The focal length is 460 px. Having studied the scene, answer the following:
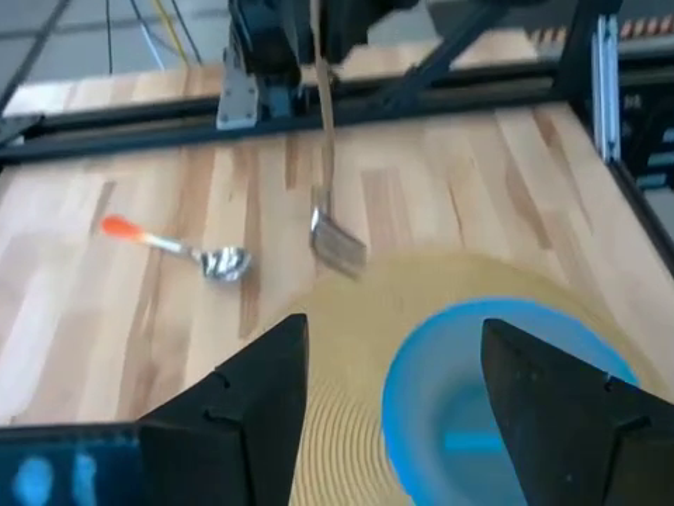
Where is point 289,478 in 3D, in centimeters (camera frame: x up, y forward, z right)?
(-4.5, 9.0, -0.9)

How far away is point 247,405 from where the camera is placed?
6.5cm

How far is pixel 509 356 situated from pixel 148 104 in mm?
634

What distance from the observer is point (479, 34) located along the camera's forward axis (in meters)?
0.483

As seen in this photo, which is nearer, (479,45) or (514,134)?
(514,134)

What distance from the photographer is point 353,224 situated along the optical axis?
0.478 metres

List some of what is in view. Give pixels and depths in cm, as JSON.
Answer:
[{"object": "spoon", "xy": [193, 253], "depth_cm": 47.4}]

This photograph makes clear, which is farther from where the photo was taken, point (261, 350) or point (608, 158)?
point (608, 158)

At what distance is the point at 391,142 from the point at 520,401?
1.614 ft

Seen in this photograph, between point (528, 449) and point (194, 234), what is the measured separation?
0.455m

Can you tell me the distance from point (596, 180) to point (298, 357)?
1.633ft

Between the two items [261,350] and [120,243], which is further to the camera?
[120,243]

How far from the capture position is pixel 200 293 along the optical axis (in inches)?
17.56

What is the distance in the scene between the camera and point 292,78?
0.539 meters

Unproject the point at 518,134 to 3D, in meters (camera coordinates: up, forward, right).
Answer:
(0.142, 0.534, 0.218)

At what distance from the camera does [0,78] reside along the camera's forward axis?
2309mm

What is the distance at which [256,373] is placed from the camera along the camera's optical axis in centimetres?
7.5

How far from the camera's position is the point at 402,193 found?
0.497 meters
